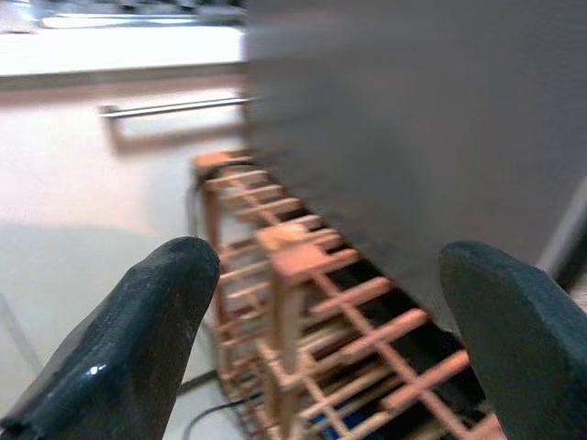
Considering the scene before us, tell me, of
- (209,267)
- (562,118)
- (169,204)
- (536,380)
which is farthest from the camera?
(169,204)

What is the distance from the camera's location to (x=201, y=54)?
1.568ft

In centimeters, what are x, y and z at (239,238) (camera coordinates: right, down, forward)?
(-10.8, 2.8, 65.3)

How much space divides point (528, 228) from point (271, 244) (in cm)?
23.9

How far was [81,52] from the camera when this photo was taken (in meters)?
0.41

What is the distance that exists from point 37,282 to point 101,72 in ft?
1.02

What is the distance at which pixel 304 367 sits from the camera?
0.48 metres

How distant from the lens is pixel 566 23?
18.1 cm

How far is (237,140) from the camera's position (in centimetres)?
57.6

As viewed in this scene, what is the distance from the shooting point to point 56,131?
0.44 m

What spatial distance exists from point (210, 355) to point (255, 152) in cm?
50.4

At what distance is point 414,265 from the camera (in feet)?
1.05

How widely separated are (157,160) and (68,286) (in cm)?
23.6

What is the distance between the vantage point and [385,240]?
34.3 cm

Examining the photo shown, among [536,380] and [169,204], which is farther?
[169,204]

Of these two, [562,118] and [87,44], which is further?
[87,44]

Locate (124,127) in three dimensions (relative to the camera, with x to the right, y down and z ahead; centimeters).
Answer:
(-23.2, -12.5, 47.8)
